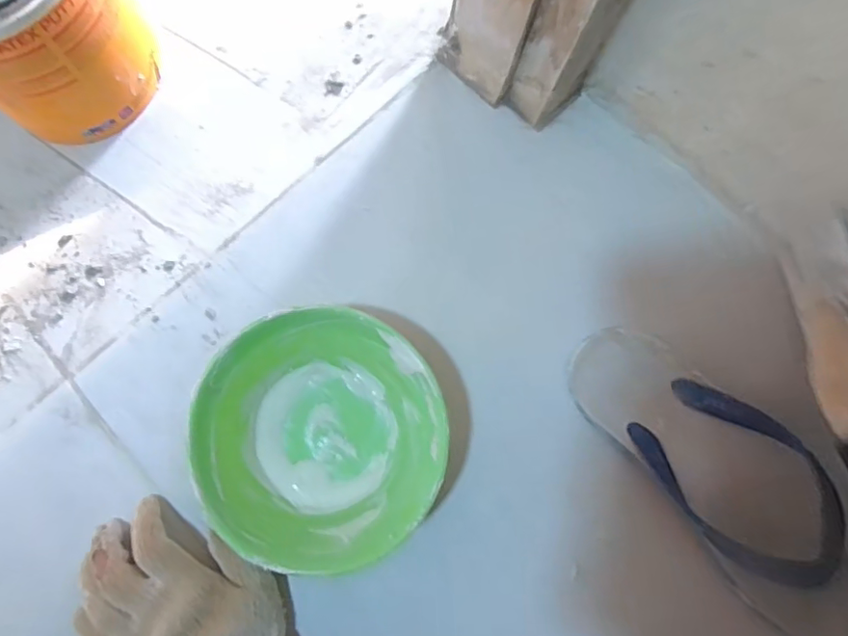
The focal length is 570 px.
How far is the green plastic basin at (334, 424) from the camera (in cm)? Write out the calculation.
Endpoints: (317, 305), (317, 577)
Physical size ≈ 19.3 cm
Size in the image = 577 - 305 = 272 px
Depth = focal length × physical size / size in the image = 570 × 19.3 / 272 = 40.4 cm
